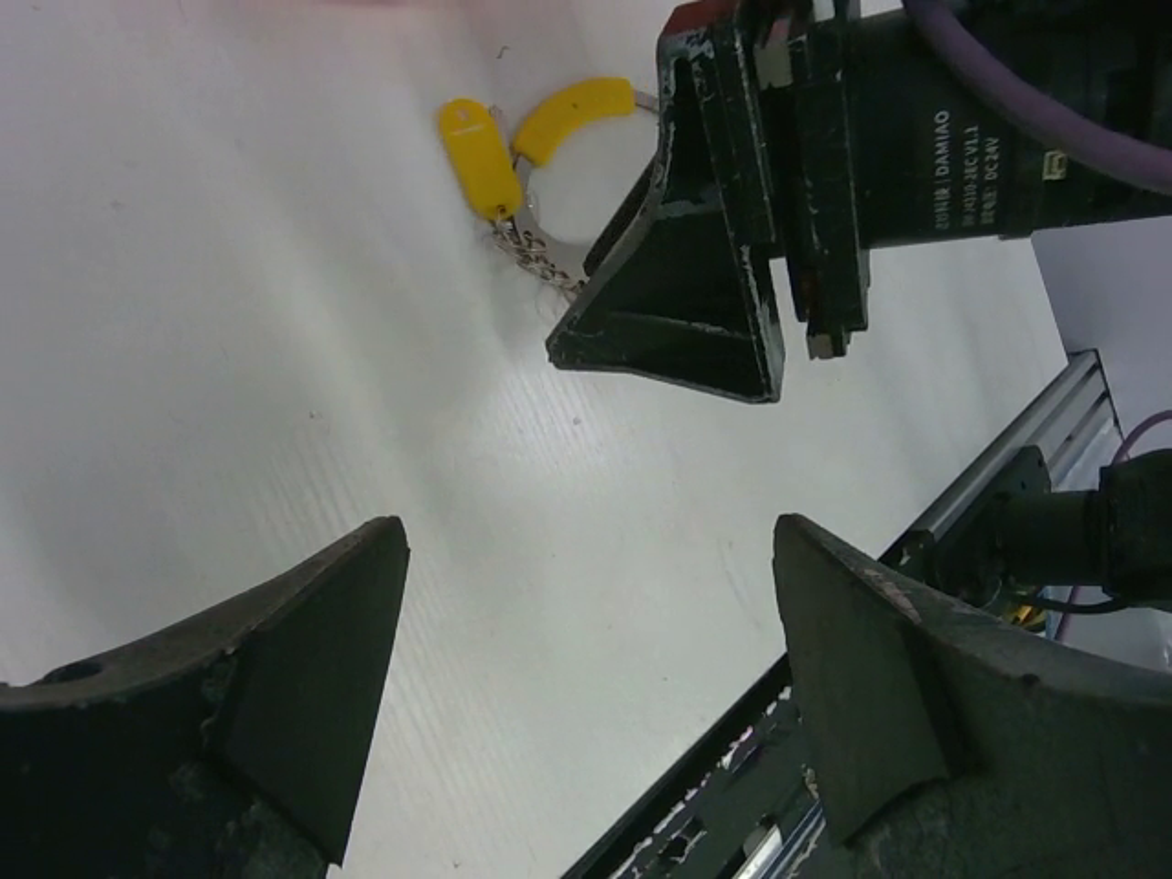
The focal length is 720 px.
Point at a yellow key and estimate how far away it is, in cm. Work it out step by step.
Position in the image: (469, 132)
Opposite edges: (456, 101), (506, 219)
Size in pixels = sqrt((506 - 456)^2 + (219 - 101)^2) = 128 px
Real size ≈ 5.0 cm
Depth = focal length * real size / size in pixels = 720 * 5.0 / 128 = 28.1 cm
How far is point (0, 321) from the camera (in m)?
0.186
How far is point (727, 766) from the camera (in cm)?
32.0
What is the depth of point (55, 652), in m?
0.184
